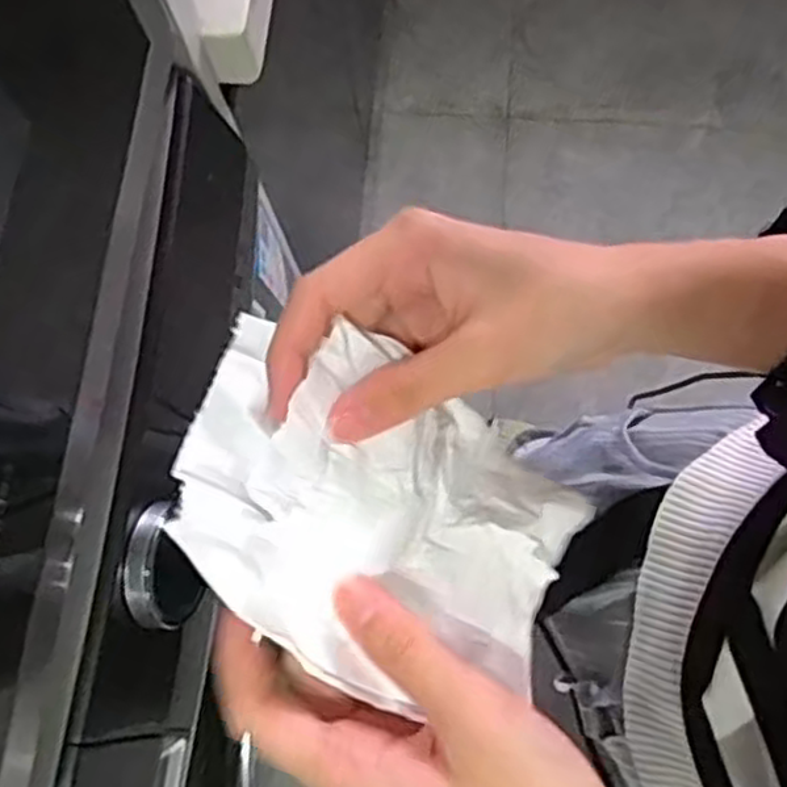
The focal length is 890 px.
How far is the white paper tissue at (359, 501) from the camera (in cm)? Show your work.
Opposite edges: (184, 438), (542, 599)
Actual size ≈ 12.0 cm
Apparent size = √((542 − 184)² + (599 − 438)²) = 393 px
Depth = focal length × actual size / apparent size = 890 × 12.0 / 393 = 27.2 cm
